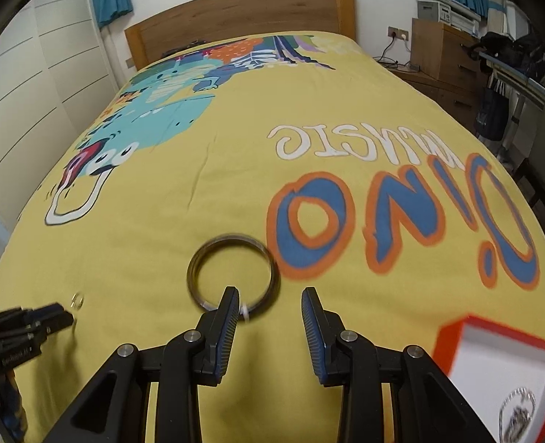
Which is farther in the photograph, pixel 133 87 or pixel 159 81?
pixel 133 87

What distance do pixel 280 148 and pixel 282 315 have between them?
0.672 feet

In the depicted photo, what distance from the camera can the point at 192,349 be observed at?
0.066 meters

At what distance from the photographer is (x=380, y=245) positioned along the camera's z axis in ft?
0.583

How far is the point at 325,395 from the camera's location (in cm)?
11.3

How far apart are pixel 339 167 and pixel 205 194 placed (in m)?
0.152

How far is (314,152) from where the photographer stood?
0.267m

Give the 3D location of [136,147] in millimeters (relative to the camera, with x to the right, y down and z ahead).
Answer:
(-263, -149, 364)

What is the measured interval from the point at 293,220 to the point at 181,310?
0.126 meters

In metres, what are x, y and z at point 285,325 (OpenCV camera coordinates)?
(0.009, 0.074, 0.149)

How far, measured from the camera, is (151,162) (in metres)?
0.311

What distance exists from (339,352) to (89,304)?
9.78 inches

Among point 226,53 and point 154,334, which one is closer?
point 154,334

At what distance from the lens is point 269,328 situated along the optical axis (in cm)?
14.9

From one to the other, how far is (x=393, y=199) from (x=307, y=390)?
0.611ft

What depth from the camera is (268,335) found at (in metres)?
0.145

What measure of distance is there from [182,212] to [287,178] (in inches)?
4.69

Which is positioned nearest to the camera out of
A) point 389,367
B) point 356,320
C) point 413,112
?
point 389,367

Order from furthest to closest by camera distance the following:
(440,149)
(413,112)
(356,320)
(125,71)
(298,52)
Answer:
1. (125,71)
2. (298,52)
3. (413,112)
4. (440,149)
5. (356,320)

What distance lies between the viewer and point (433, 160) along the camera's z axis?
0.241 meters

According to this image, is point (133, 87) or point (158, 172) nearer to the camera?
point (158, 172)

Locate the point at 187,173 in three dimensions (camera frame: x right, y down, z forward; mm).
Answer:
(-109, -62, 272)

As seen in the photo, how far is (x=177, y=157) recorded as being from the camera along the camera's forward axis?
30.5 centimetres
